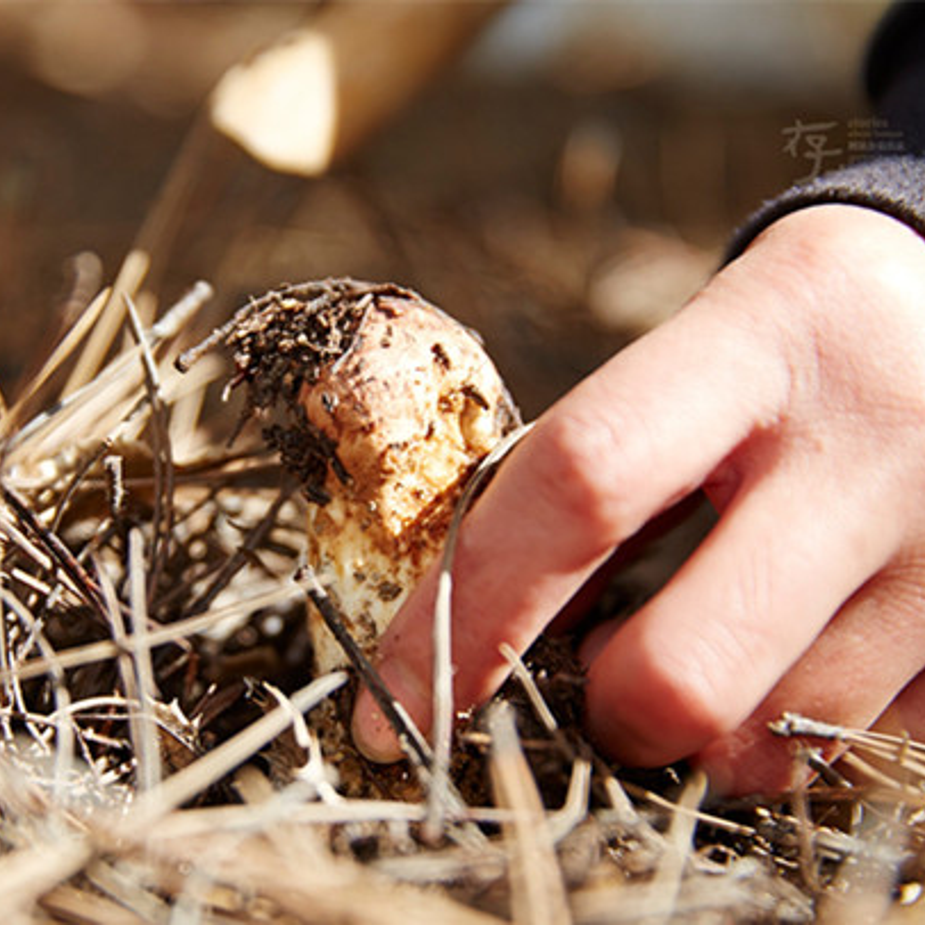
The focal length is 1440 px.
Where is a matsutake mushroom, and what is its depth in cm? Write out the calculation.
Position in the image: (370, 431)
Opposite edges: (347, 281), (370, 650)
Size in pixels = sqrt((370 - 347)**2 + (650 - 281)**2) = 370 px
True size ~ 5.3 cm
Distance = focal length * true size / size in pixels = 1440 * 5.3 / 370 = 20.6 cm
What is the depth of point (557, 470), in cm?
18.8
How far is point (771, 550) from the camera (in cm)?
19.7
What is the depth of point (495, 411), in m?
0.210
